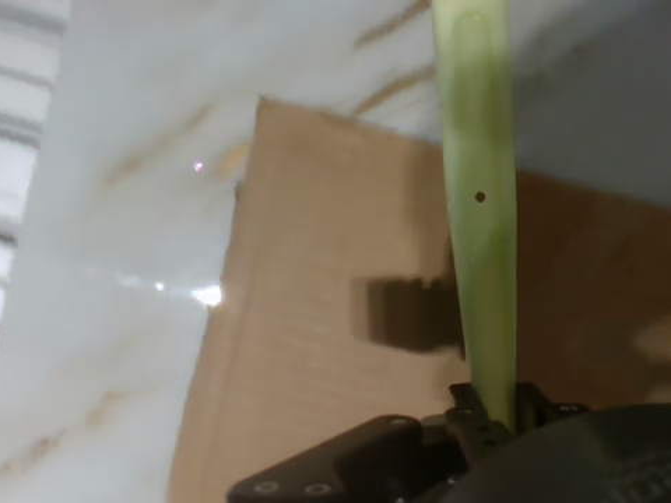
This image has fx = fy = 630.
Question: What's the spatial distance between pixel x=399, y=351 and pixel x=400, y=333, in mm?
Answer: ~9 mm

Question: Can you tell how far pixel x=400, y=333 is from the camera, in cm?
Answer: ~29.4 cm

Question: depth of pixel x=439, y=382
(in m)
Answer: ~0.295 m

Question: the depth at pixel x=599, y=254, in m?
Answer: ~0.288 m

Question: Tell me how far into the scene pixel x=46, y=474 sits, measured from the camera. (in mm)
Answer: ~306 mm

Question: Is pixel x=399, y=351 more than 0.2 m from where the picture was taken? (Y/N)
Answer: Y

